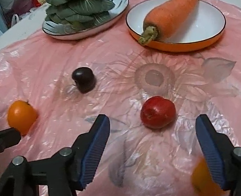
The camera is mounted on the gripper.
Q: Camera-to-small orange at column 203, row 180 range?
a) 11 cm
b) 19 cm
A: a
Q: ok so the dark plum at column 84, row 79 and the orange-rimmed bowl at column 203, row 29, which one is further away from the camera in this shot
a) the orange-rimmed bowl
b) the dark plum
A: a
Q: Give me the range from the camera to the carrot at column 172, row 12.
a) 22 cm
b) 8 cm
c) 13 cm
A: a
